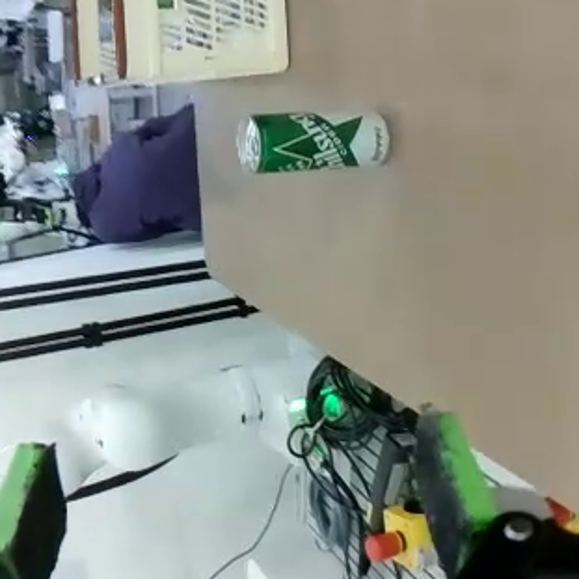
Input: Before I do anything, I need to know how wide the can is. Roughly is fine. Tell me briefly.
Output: About 49 millimeters, judging by the image.
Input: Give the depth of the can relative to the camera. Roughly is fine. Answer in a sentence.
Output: It's roughly 567 millimeters from the lens.
